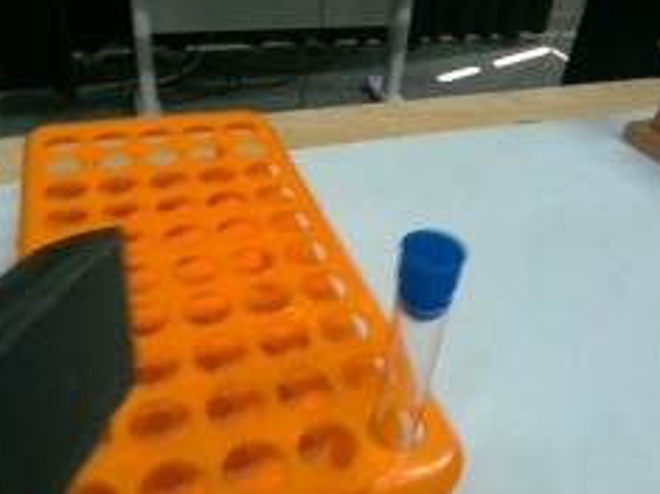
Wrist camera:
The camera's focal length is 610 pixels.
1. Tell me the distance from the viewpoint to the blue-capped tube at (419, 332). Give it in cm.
16.0 cm.
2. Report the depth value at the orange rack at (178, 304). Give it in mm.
224 mm.
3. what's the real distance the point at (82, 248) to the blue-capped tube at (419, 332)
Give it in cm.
9.9 cm.
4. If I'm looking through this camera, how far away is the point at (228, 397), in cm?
19.5 cm.
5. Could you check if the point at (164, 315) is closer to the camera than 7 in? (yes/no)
No.
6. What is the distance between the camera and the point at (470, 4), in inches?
94.5 in.
